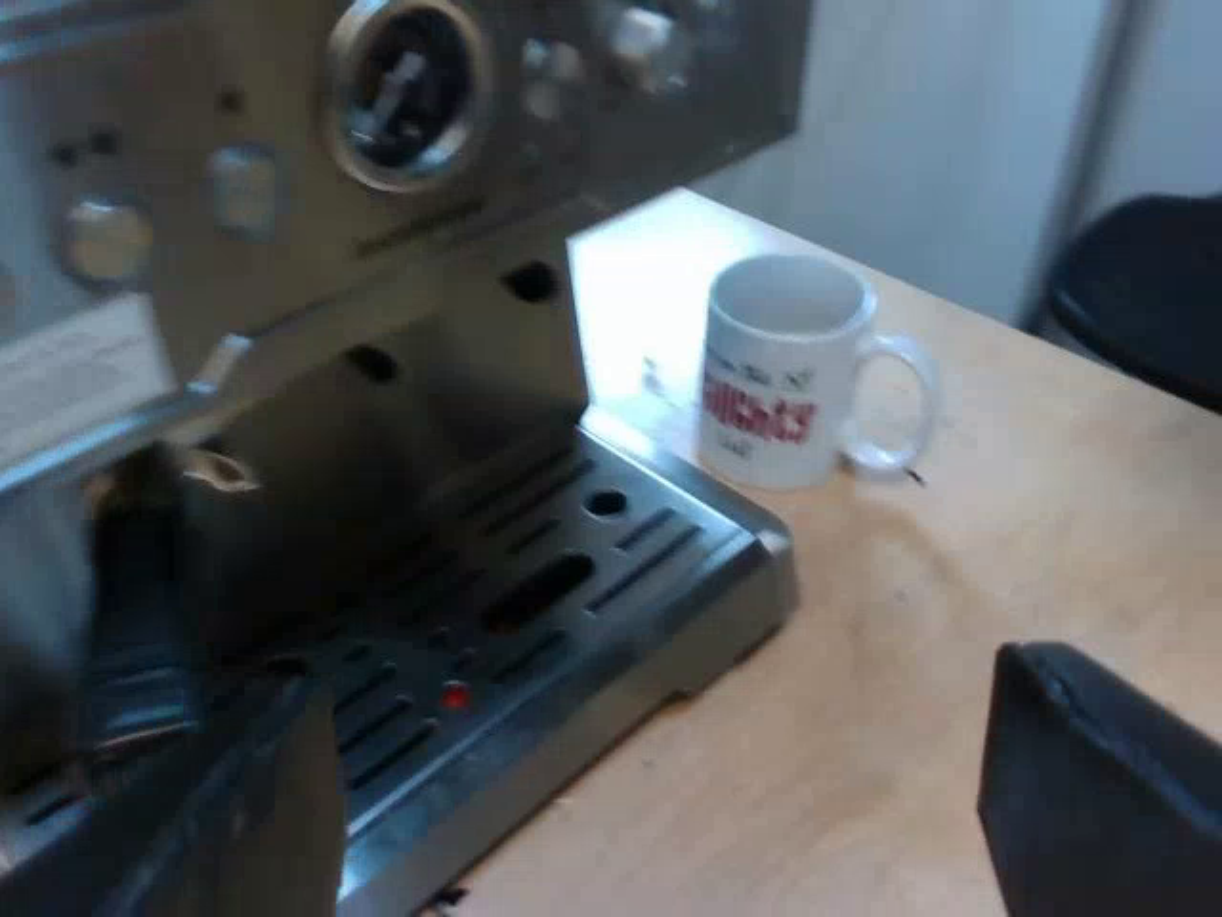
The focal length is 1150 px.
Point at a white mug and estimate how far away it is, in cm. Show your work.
Position in the image: (783, 373)
Opposite edges: (705, 372), (936, 372)
Size in the image = 936 − 705 = 231 px
True size ≈ 11.1 cm
Distance from the camera = focal length × true size ÷ size in the image = 1150 × 11.1 ÷ 231 = 55.3 cm
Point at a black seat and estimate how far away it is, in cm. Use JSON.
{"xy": [1146, 287], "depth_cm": 110.9}
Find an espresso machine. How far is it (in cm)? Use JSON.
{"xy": [382, 115], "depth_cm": 25.8}
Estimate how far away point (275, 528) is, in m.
0.43
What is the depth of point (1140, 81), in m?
1.24
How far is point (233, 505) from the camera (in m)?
0.41
